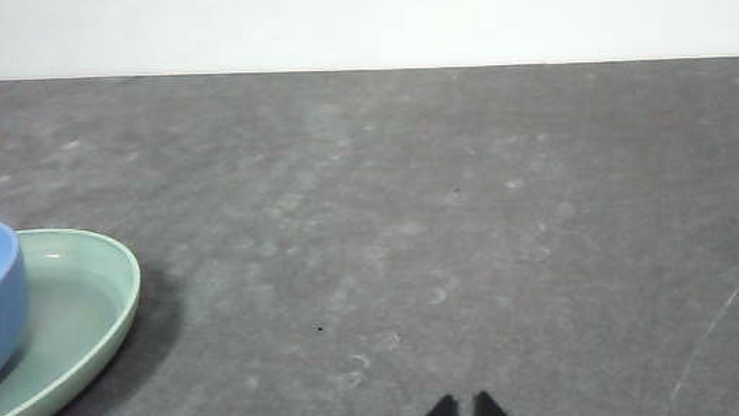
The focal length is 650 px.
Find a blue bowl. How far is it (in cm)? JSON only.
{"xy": [7, 300], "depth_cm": 29.7}
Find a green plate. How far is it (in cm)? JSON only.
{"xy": [81, 274], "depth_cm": 38.0}
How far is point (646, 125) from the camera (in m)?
0.535
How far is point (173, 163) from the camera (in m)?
0.545
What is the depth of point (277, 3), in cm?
69.9
